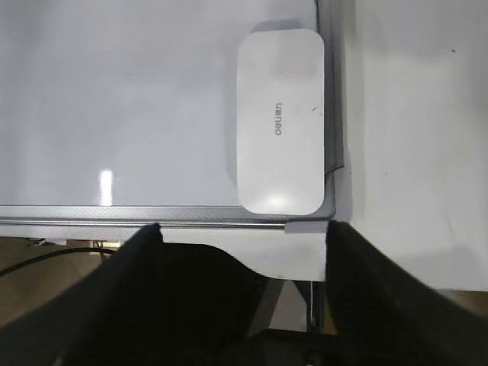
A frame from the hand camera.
In this image, is the eraser less than 27 cm from the tips of the fingers? (Y/N)
Y.
